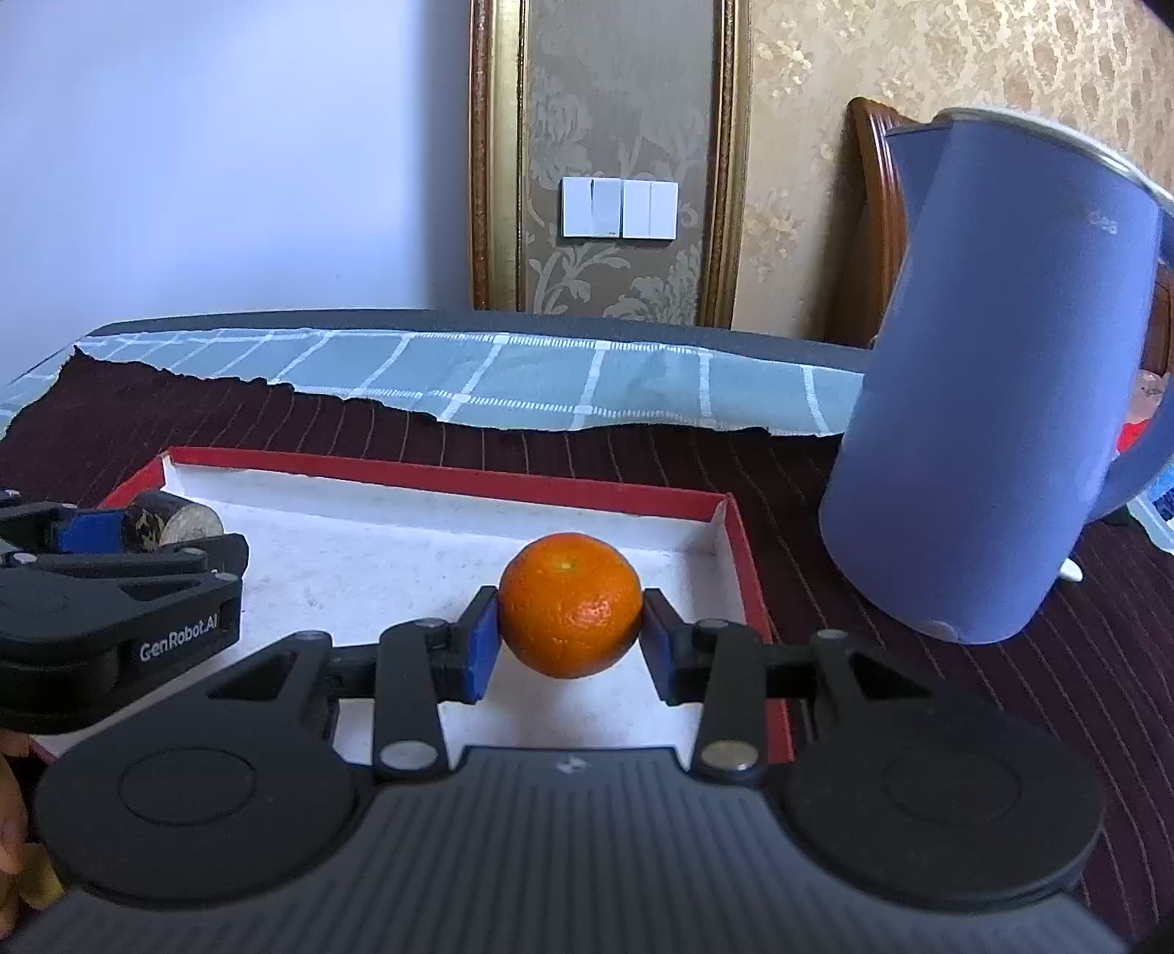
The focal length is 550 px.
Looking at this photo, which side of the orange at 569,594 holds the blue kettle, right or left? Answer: Right.
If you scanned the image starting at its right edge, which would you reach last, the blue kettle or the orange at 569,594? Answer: The orange.
